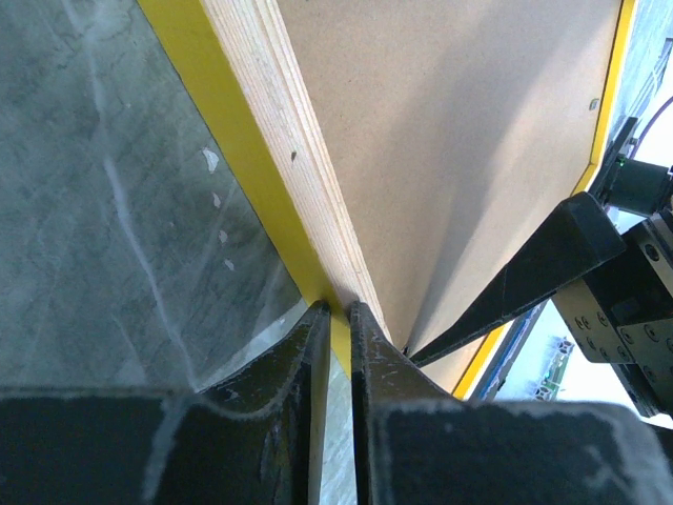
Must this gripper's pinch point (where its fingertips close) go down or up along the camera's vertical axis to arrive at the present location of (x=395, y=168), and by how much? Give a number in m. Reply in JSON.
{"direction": "up", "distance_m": 0.050}

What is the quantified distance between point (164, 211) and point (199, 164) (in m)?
0.014

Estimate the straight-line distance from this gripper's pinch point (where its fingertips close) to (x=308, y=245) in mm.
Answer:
29

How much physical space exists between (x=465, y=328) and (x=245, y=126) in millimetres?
130

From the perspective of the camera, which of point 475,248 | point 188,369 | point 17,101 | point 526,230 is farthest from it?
point 526,230

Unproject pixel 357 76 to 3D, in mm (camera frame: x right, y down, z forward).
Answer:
(6, -53, 137)

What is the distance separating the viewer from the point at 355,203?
0.515 ft

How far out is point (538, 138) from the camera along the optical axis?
27.8 centimetres

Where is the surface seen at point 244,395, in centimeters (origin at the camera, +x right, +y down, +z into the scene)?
(-1.5, 2.4, 7.6)

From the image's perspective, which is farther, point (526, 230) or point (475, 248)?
point (526, 230)

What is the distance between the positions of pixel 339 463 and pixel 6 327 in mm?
180

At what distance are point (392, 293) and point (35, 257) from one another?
5.47 inches

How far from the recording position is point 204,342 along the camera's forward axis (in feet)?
0.423

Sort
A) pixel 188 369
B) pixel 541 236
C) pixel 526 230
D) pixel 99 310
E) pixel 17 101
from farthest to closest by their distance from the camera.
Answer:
pixel 526 230 > pixel 541 236 > pixel 188 369 > pixel 99 310 > pixel 17 101

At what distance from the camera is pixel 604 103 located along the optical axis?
0.369 meters

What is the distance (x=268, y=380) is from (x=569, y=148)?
336 millimetres

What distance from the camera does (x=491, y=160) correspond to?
235mm

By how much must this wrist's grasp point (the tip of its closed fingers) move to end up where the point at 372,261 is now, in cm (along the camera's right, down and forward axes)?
(1.3, -1.5, 2.9)

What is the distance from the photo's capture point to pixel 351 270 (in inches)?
5.69

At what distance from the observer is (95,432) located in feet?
0.108

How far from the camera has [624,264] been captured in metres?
0.165

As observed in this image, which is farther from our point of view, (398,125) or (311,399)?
(398,125)

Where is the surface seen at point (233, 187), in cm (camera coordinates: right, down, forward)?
(-2.6, -1.7, 11.8)

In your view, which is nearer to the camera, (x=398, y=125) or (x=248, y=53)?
(x=248, y=53)

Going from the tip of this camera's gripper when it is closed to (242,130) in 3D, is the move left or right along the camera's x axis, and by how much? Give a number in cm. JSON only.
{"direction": "left", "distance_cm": 2.3}

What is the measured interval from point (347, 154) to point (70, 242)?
83 mm

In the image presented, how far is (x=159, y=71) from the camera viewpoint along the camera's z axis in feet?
0.304
